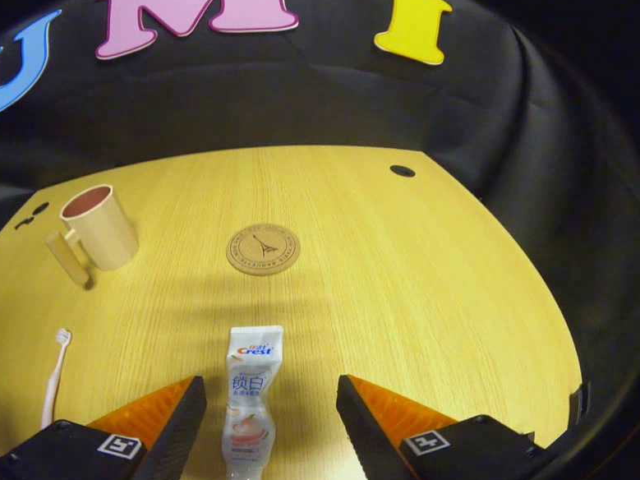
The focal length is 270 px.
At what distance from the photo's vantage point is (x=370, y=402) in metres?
0.106

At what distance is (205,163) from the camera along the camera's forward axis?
1.735 ft

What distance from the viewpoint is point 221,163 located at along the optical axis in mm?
527

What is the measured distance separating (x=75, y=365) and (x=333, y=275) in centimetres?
33.3

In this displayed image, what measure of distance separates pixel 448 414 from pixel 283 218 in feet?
1.198

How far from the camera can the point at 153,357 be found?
19.9 cm

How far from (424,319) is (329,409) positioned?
15.5 centimetres

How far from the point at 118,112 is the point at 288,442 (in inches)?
26.32

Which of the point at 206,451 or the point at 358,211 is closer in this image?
the point at 206,451

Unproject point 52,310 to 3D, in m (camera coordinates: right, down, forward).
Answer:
(-0.355, 0.098, 0.203)

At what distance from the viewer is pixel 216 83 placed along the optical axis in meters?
0.403

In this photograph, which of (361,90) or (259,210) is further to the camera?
(361,90)

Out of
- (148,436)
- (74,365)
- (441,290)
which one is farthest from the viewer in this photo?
(441,290)

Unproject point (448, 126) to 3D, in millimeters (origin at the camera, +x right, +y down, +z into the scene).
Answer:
(362, -349, 588)

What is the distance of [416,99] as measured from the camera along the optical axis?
1.723ft

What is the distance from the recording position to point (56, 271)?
25.4 cm

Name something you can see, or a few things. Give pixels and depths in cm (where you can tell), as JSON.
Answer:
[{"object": "toothpaste", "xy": [249, 400]}, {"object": "cup", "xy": [98, 228], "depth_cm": 23.0}, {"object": "desk", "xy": [397, 293], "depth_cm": 30.3}, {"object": "bare coaster", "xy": [263, 248], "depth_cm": 34.2}]

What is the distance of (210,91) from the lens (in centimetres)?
41.4
